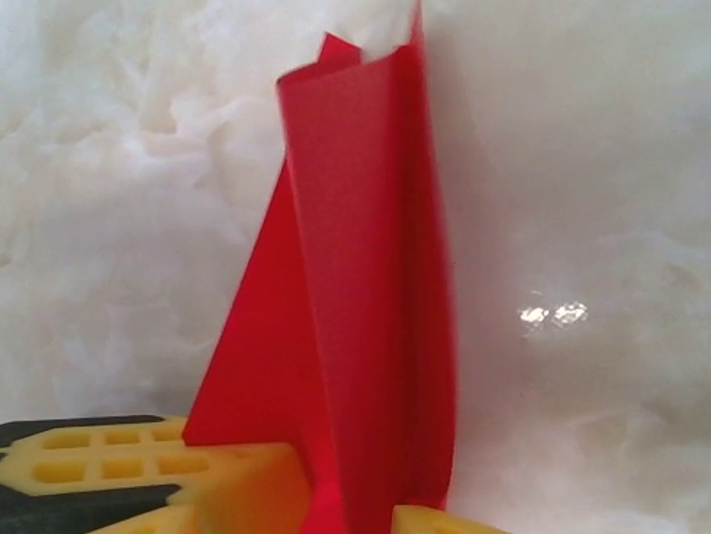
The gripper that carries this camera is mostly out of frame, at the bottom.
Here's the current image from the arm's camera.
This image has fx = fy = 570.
The red paper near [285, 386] is the target. How far do I shift sideways and vertically to align?

left 0.002 m / up 0.007 m

how far do the fingers have to go forward to get to the red paper

about 0.033 m

